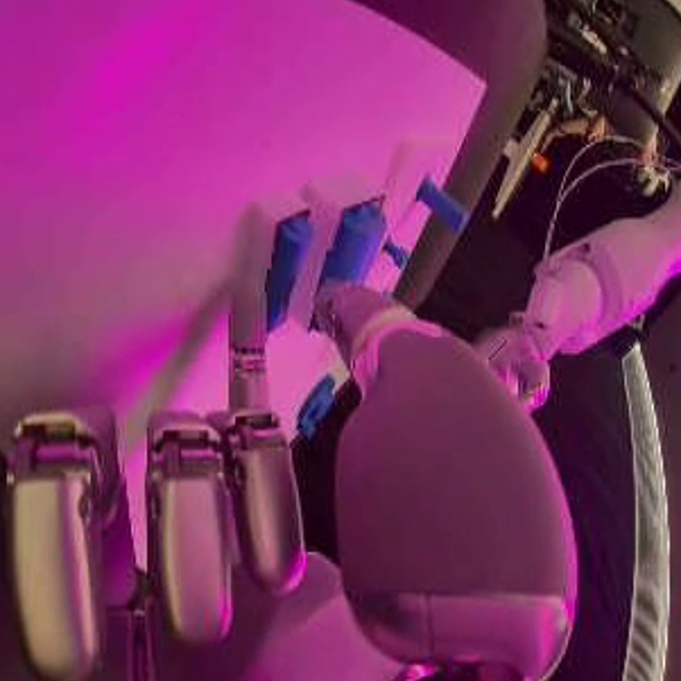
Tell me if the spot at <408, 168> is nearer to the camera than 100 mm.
No
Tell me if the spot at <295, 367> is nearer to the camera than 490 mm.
Yes
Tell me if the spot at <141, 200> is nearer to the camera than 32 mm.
No
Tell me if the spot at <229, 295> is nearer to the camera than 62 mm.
No
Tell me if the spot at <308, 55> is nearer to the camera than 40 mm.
No
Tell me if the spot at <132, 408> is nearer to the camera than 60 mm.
No
